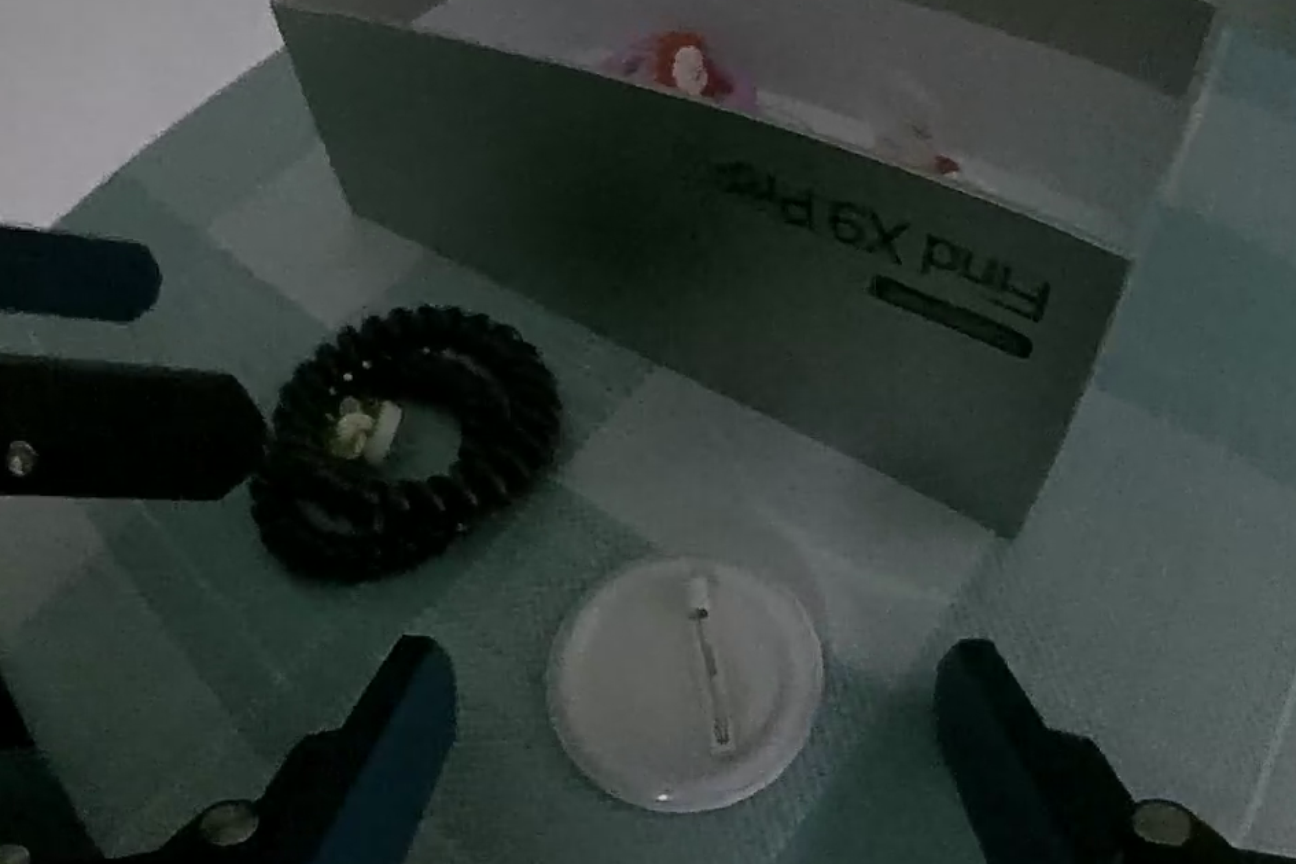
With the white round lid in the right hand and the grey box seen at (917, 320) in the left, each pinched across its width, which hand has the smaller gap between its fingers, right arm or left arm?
Right arm
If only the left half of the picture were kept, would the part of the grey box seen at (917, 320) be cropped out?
Yes
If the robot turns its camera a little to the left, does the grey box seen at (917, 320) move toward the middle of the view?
No
